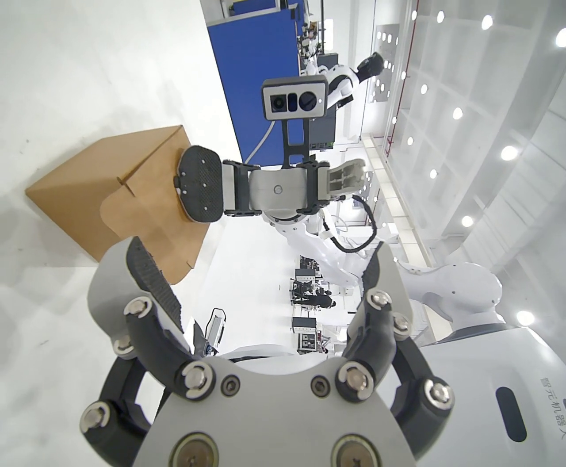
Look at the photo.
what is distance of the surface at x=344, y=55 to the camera Maybe 224.4 inches.
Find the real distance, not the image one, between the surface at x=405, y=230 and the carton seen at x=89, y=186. Roughly 306.8 inches.
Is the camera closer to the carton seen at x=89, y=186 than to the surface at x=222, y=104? yes
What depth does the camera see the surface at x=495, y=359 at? About 11.7 inches.
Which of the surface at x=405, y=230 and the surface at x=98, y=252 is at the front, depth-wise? Pretty sure it's the surface at x=98, y=252.
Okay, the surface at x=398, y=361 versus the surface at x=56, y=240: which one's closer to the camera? I'd say the surface at x=398, y=361.
